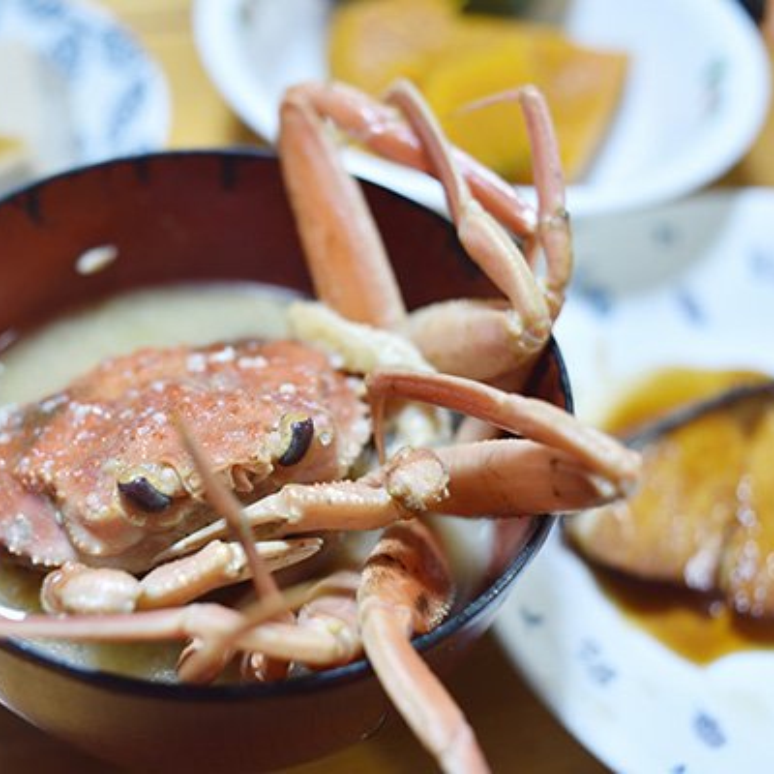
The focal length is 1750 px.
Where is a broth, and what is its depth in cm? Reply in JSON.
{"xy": [66, 364], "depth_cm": 34.8}
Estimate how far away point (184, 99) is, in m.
0.456
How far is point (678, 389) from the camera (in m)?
0.386
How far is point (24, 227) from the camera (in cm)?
33.6
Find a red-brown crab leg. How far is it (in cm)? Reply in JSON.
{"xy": [111, 624], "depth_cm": 25.6}
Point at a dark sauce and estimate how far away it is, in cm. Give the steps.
Pixel: (680, 604)
Edge pixels: (656, 376), (714, 658)
Apparent span = √((714 - 656)² + (658 - 376)²) = 288 px
Real span ≈ 5.6 cm
Distance from the camera = focal length × real span / apparent span = 1750 × 5.6 / 288 = 34.0 cm
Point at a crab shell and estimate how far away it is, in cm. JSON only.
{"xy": [140, 453], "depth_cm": 29.0}
